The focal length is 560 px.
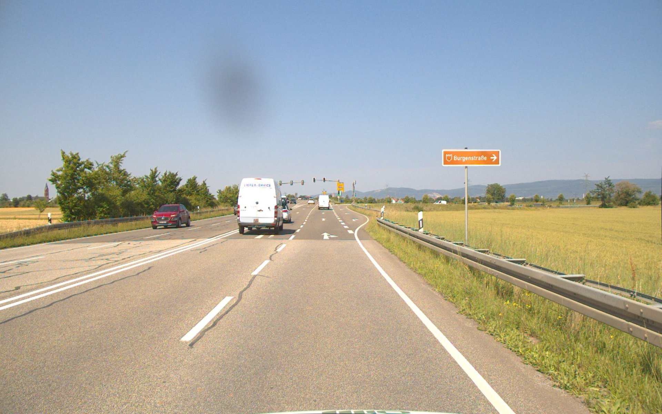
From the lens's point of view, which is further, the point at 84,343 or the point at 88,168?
the point at 88,168

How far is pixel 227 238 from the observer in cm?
2459

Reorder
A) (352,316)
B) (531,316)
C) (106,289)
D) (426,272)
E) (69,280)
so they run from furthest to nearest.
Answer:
(426,272) > (69,280) > (106,289) > (352,316) > (531,316)

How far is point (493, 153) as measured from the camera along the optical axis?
46.9 feet

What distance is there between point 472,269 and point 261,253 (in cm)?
864

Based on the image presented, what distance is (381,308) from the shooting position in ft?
27.7

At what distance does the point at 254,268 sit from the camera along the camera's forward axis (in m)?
13.4

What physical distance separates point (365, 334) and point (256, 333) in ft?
4.34

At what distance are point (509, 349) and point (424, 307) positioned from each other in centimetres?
245

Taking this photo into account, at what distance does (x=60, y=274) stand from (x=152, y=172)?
51354mm

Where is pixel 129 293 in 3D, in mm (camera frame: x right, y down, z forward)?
(-3547, 1459, 9522)

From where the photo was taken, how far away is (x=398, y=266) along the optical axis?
14.2m

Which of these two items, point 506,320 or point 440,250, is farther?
point 440,250

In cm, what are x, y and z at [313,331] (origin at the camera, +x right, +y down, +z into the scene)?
(-28, 148, 675)

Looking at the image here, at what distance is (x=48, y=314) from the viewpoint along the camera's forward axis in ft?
25.0

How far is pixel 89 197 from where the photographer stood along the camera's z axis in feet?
141

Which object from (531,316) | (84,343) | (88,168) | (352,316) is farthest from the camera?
(88,168)

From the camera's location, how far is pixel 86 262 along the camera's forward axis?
14.6 metres

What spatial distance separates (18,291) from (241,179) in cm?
1681

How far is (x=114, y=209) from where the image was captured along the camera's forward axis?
43.7 metres

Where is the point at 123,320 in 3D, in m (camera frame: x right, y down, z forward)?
(-2.80, 1.47, 7.32)

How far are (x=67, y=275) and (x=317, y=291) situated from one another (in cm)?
565

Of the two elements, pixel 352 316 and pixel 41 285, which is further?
pixel 41 285
